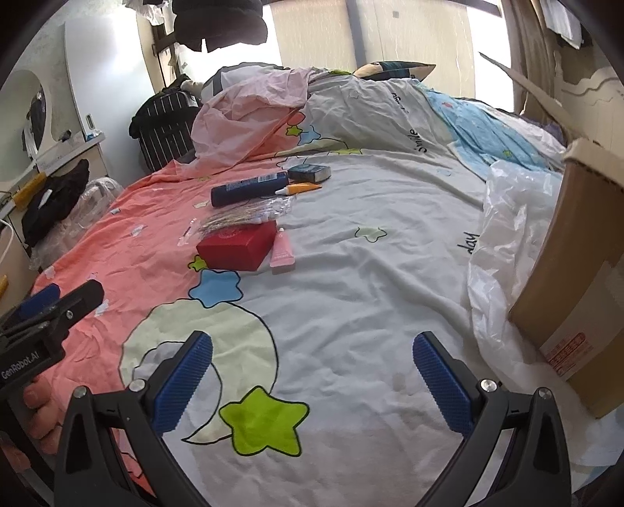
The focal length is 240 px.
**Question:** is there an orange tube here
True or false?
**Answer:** True

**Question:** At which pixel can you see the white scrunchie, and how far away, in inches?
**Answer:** I don't see the white scrunchie anywhere in the frame.

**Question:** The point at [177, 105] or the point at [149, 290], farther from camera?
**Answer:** The point at [177, 105]

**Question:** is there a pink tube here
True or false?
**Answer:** True

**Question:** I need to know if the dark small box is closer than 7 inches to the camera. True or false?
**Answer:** False

